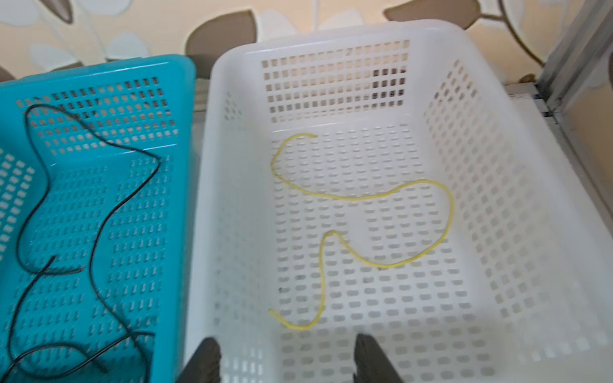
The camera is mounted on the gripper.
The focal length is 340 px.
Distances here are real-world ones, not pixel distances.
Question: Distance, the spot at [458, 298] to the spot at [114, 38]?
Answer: 17.7 in

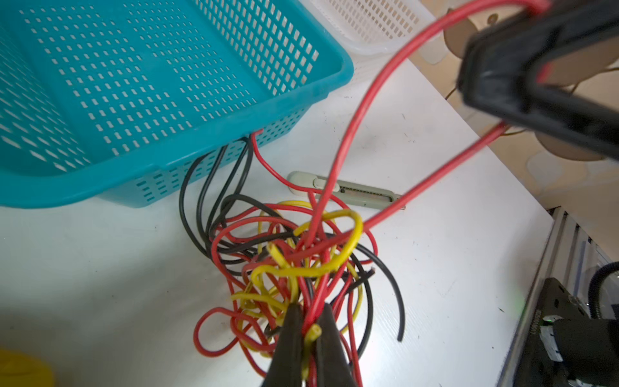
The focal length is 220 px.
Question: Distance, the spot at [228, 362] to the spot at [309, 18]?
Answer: 12.0 in

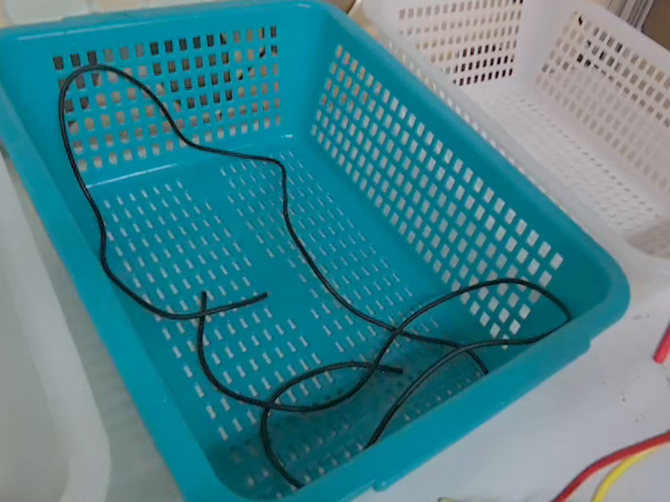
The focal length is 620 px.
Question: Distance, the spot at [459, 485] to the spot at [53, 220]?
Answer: 10.0 in

